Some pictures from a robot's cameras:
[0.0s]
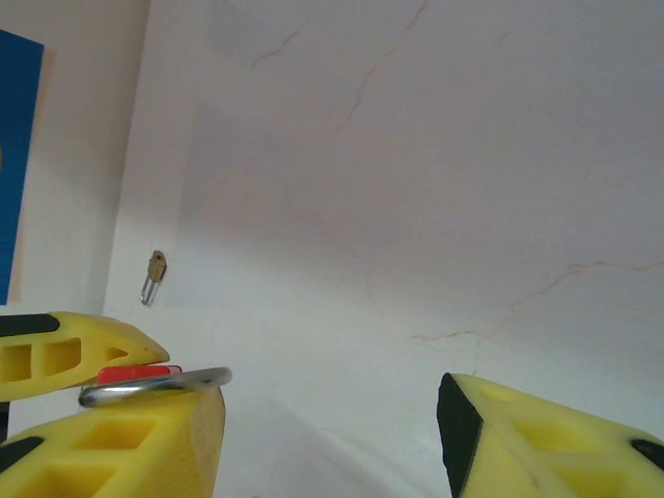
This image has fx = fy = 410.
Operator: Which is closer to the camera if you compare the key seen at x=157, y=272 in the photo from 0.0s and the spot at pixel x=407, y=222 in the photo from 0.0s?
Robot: the spot at pixel x=407, y=222 in the photo from 0.0s
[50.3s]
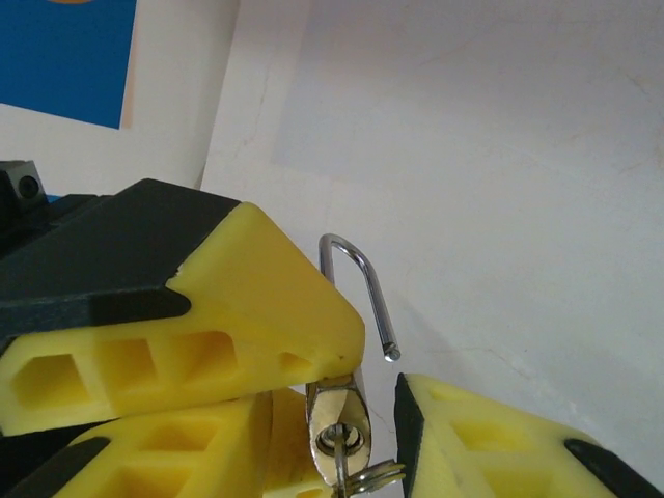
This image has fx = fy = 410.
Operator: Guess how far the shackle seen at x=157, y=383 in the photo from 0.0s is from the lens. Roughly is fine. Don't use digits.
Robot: eight centimetres
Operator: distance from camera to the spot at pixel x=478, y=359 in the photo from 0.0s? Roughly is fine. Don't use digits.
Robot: eighteen centimetres
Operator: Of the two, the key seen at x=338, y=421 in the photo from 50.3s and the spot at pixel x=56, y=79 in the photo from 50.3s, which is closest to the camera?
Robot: the key seen at x=338, y=421 in the photo from 50.3s
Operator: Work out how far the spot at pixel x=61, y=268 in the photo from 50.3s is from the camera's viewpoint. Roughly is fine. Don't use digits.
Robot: six centimetres
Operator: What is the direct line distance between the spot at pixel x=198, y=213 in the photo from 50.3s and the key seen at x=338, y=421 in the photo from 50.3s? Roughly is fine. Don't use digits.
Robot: five centimetres
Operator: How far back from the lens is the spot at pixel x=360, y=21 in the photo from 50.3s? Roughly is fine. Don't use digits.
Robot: twenty-eight centimetres
